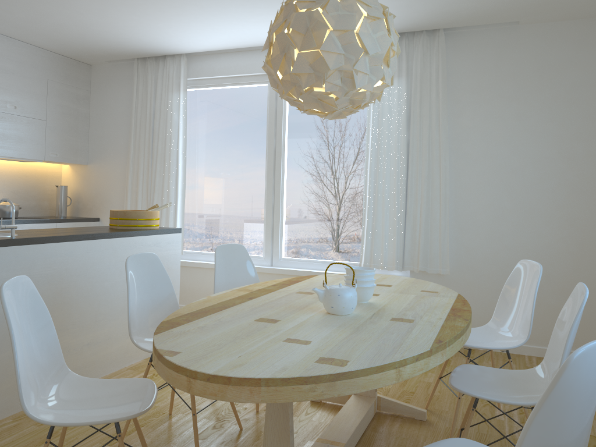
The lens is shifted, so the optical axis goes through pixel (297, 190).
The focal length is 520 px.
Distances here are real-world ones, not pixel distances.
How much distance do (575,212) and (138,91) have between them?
4.40m

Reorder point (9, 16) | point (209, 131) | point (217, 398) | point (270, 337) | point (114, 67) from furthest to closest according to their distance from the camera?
point (114, 67) → point (209, 131) → point (9, 16) → point (270, 337) → point (217, 398)

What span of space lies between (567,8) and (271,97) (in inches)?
105

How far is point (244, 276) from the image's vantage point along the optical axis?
3441 millimetres

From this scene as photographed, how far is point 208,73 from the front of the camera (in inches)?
211

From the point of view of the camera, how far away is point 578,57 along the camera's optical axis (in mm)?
4097

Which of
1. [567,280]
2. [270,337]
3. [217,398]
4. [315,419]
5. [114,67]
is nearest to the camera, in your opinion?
[217,398]

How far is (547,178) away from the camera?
163 inches

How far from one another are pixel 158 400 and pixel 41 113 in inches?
140

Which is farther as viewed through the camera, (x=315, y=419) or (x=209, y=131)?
(x=209, y=131)

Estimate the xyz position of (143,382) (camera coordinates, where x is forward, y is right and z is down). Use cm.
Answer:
(199, -60, 74)

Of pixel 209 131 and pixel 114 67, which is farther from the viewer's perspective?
pixel 114 67

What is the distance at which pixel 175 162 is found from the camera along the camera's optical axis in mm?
5427

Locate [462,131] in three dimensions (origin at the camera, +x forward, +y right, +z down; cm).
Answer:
(440, 141, -51)

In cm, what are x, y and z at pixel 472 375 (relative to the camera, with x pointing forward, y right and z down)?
(222, 75, 80)

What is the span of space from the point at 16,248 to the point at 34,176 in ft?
10.7

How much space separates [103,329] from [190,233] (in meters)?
2.15

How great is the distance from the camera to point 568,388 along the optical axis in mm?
1078

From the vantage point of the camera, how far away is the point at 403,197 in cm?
447

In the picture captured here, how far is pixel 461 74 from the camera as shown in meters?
4.42

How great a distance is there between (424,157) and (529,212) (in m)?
0.95

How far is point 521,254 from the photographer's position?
4.20 meters
